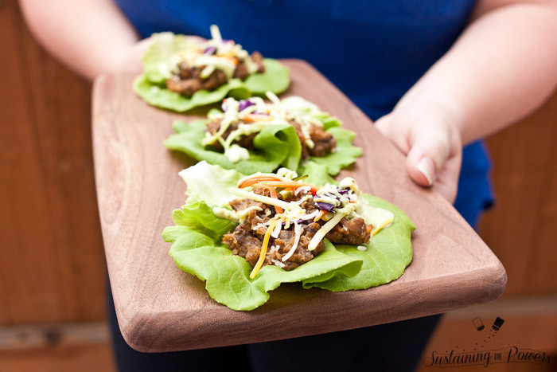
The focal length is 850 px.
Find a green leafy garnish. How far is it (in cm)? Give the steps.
Position in the image: (236, 269)
Edges: (162, 233), (408, 262)
Span in the image = √((408 − 162)² + (262 − 233)²) = 248 px
Physical span ≈ 14.4 cm
Distance from the camera = focal length × physical span / span in the image = 850 × 14.4 / 248 = 49.4 cm
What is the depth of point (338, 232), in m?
0.51
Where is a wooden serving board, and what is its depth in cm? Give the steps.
Position in the image: (287, 308)
Edges: (99, 209), (504, 276)
Span in the image = √((504 − 99)² + (276 − 209)²) = 411 px
Physical span ≈ 24.4 cm
Distance from the camera = focal length × physical span / span in the image = 850 × 24.4 / 411 = 50.5 cm
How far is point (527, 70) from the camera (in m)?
0.67
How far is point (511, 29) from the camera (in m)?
0.68
